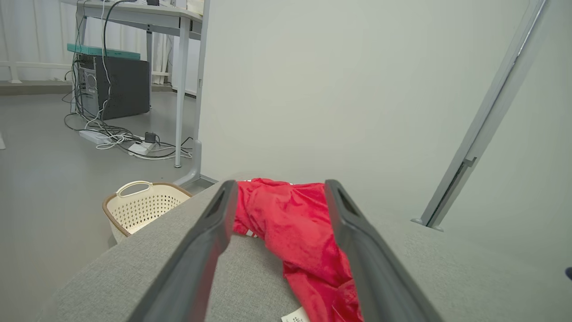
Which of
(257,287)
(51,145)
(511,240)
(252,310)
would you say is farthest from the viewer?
(51,145)

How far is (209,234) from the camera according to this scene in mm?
74

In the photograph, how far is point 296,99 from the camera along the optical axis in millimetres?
806

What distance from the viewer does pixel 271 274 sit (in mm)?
268

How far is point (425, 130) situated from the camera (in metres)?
0.697

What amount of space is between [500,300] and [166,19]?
1.387m

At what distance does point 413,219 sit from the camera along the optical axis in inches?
30.92

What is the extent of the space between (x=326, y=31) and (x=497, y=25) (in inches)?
18.72

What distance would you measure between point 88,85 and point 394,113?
1.814 metres

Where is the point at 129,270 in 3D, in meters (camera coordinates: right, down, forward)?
(-0.183, 0.114, 0.249)

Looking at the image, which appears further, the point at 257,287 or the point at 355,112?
the point at 355,112

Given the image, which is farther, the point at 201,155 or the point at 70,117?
the point at 70,117

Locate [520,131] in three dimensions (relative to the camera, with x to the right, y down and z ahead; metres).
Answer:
(0.688, -0.122, 0.610)

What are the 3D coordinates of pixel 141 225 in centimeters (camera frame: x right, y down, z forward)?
(-49.7, 18.1, 74.2)

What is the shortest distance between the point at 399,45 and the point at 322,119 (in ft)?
1.054

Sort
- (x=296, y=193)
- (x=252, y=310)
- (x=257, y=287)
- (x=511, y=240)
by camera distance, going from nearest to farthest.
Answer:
(x=252, y=310) < (x=257, y=287) < (x=296, y=193) < (x=511, y=240)

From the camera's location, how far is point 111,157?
1.209 m

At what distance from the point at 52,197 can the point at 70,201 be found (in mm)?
82

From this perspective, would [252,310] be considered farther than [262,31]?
No

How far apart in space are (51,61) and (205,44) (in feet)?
5.922

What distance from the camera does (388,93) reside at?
70.3 cm

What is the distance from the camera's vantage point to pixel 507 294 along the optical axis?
1.024 ft

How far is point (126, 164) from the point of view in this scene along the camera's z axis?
118.7 cm
